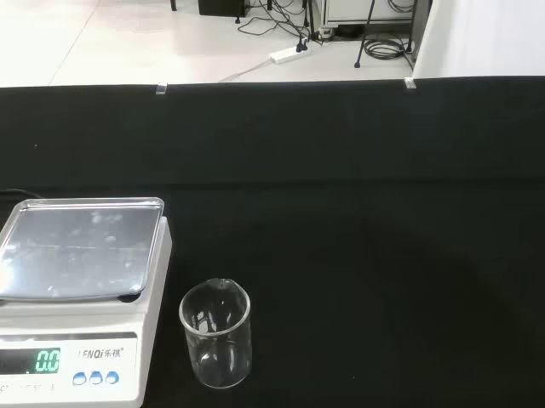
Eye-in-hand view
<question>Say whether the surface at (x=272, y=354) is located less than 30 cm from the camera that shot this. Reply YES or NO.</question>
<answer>NO.</answer>
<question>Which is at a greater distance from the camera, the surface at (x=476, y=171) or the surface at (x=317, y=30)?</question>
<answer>The surface at (x=317, y=30).</answer>
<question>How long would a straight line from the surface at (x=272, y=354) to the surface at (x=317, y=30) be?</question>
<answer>251.7 cm.</answer>
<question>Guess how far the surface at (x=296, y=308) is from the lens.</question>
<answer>61.8 cm.</answer>
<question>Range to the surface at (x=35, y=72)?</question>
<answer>251.3 cm.</answer>
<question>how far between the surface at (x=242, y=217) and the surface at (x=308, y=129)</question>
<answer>25.4 cm.</answer>
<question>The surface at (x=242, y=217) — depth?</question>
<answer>74.2 cm.</answer>
